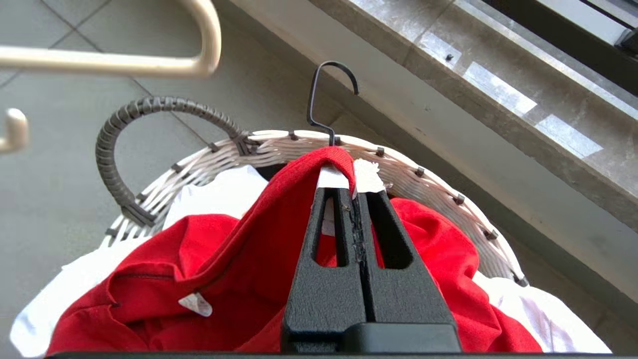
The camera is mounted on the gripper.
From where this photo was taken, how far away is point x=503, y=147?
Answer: Approx. 431 millimeters
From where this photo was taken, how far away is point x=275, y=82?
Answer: Approx. 711 millimeters
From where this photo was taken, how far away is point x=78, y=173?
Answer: Approx. 674 millimeters
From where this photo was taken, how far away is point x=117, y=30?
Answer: Approx. 775 millimeters
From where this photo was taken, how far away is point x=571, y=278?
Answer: Approx. 545 millimeters
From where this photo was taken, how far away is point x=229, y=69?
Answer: Approx. 729 millimeters
